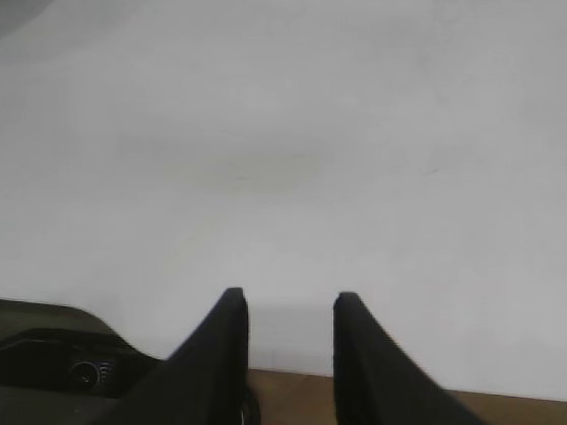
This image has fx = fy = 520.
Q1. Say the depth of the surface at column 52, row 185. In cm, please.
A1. The camera is separated from the surface at column 52, row 185 by 31.1 cm.

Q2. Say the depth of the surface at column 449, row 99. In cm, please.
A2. The camera is separated from the surface at column 449, row 99 by 32.0 cm.

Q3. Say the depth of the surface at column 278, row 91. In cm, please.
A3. The camera is separated from the surface at column 278, row 91 by 32.2 cm.

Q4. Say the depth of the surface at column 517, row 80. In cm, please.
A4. The camera is separated from the surface at column 517, row 80 by 32.2 cm.

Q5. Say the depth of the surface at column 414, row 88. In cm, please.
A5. The camera is separated from the surface at column 414, row 88 by 32.1 cm.

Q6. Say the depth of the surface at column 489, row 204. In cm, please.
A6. The camera is separated from the surface at column 489, row 204 by 30.6 cm.

